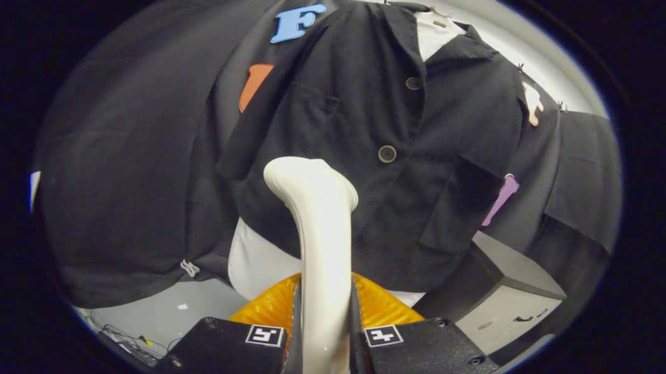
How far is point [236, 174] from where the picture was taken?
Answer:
28.8 centimeters
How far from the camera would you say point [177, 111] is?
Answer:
56.8 centimeters
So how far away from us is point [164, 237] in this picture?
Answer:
79.6 centimeters
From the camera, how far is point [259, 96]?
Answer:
25.7 centimeters
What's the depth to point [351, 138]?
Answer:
24.0 centimeters
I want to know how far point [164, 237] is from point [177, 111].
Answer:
78.9 centimeters
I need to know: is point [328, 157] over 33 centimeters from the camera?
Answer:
No
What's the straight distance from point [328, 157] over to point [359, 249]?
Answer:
14.3 centimeters
